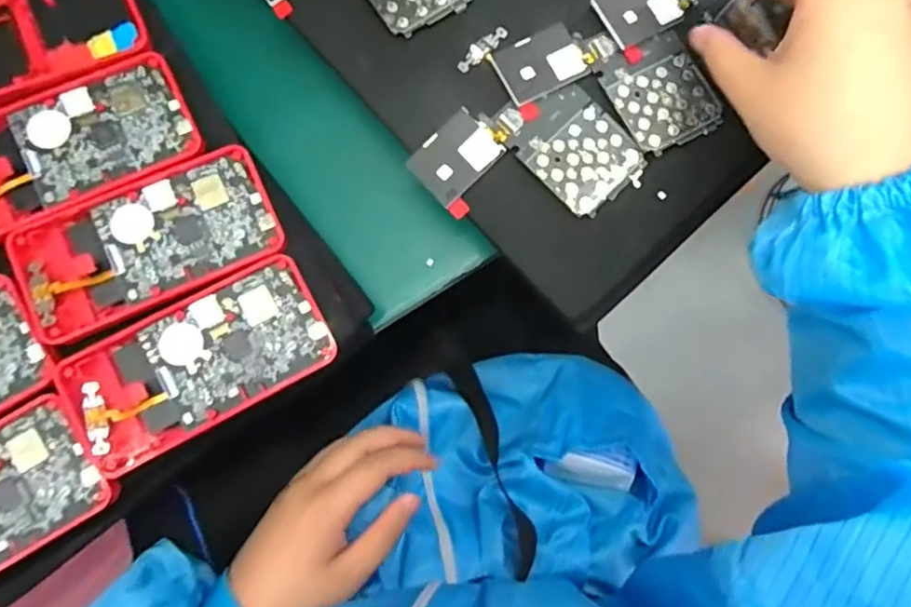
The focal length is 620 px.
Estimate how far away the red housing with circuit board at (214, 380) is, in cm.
30.2
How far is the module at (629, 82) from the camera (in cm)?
34.6
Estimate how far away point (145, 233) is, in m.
0.300
